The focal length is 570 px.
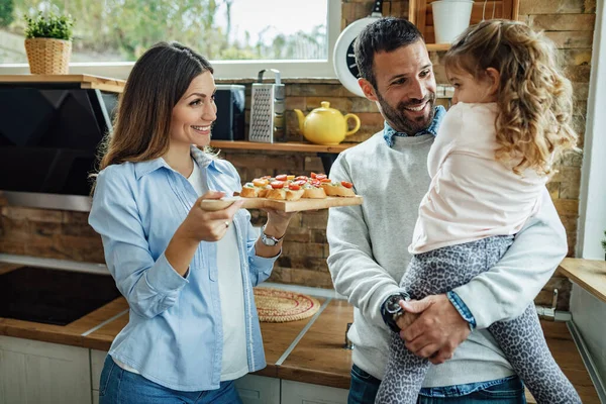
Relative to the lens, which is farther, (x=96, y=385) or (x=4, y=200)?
(x=4, y=200)

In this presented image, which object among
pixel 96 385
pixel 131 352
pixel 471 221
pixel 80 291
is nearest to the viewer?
pixel 471 221

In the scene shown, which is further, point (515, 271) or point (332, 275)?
point (332, 275)

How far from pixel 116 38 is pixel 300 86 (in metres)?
0.99

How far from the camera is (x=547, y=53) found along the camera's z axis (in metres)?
1.16

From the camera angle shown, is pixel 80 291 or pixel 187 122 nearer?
pixel 187 122

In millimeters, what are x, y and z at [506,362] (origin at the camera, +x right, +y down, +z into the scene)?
(463, 364, 1285)

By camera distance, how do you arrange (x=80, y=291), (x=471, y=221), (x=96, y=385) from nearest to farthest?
1. (x=471, y=221)
2. (x=96, y=385)
3. (x=80, y=291)

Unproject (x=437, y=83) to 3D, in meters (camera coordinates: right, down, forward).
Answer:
(0.51, -0.45, 2.13)

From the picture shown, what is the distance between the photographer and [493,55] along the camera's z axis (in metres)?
1.15

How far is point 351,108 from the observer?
2275 millimetres

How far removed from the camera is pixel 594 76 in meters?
1.93

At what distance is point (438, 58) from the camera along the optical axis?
7.00 ft

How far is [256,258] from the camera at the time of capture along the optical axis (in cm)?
163

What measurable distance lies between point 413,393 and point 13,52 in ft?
8.57

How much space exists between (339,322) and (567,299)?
0.86 meters

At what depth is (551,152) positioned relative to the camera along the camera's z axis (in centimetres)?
114

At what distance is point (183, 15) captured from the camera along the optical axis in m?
2.57

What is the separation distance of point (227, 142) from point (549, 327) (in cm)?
139

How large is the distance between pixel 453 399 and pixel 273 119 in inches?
49.6

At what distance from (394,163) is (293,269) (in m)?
1.13

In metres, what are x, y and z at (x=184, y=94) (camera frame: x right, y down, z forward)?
(-0.30, -0.27, 1.43)

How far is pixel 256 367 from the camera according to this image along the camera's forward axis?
1.58 m
